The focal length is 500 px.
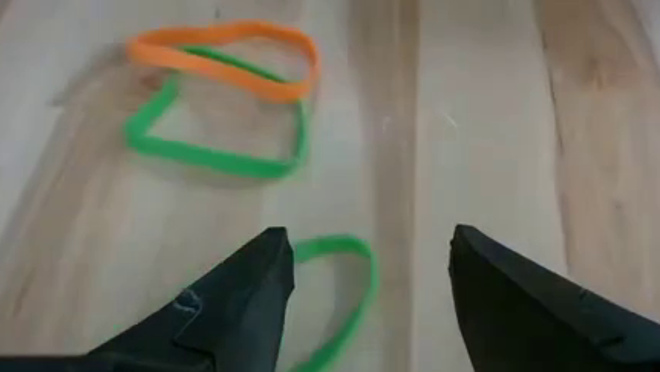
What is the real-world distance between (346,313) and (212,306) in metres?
0.073

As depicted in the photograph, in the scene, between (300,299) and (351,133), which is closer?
(300,299)

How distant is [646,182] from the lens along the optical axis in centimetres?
15.3

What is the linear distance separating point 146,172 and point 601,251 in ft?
0.461

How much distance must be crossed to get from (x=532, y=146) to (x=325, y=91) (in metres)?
0.071

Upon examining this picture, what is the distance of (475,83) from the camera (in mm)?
174

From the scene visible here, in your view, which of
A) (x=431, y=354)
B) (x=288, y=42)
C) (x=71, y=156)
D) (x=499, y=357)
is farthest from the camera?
(x=288, y=42)

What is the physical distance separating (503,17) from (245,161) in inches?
4.44

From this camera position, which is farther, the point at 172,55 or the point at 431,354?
the point at 172,55

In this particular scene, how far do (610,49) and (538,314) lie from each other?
0.147 m

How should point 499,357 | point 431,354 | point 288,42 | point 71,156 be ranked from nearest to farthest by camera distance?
1. point 499,357
2. point 431,354
3. point 71,156
4. point 288,42

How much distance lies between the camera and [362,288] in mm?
141

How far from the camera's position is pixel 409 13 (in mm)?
191

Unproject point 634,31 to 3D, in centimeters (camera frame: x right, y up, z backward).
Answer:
(11.4, 5.8, -18.3)

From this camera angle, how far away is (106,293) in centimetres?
14.2

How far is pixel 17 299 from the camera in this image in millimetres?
142

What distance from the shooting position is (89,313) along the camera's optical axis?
0.459 ft

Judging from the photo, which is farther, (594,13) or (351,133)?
(594,13)

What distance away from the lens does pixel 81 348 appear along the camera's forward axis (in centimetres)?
13.6

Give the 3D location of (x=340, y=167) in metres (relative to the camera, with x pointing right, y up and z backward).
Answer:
(0.003, 0.006, -0.159)

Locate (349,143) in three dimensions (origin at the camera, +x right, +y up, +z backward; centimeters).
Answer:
(0.7, 1.4, -16.4)

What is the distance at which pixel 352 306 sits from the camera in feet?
0.455

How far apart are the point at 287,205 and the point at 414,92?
0.198 feet
